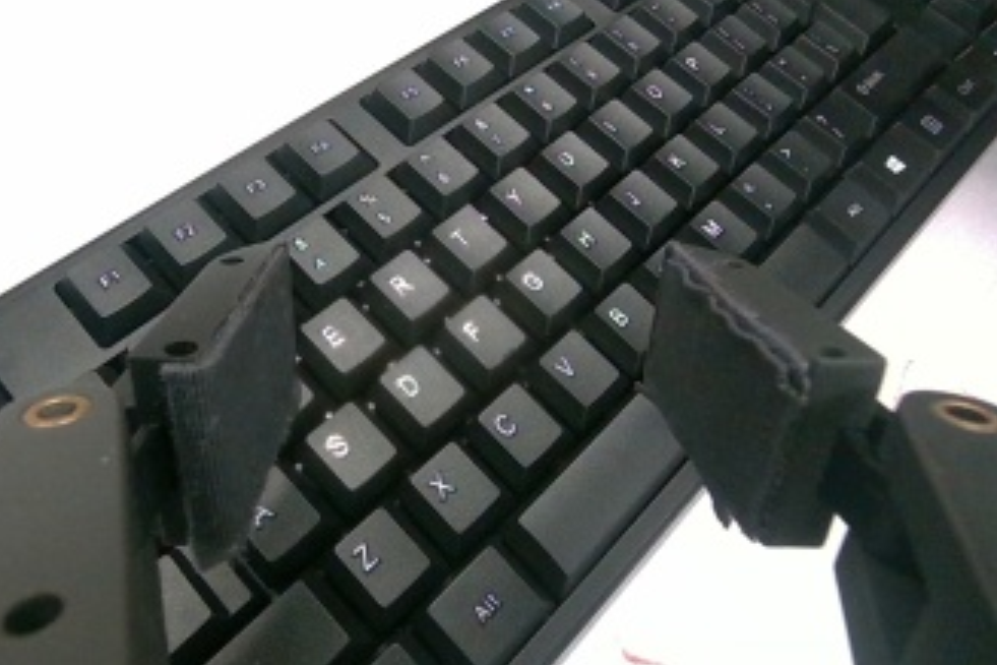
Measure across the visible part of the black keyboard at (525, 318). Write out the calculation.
True span ≈ 13.1 cm
Edges: (380, 73), (655, 538)
Span in the image = √((655 - 380)² + (538 - 73)²) = 540 px
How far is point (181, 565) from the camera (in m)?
0.116
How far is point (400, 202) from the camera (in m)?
0.153
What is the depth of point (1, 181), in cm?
16.9
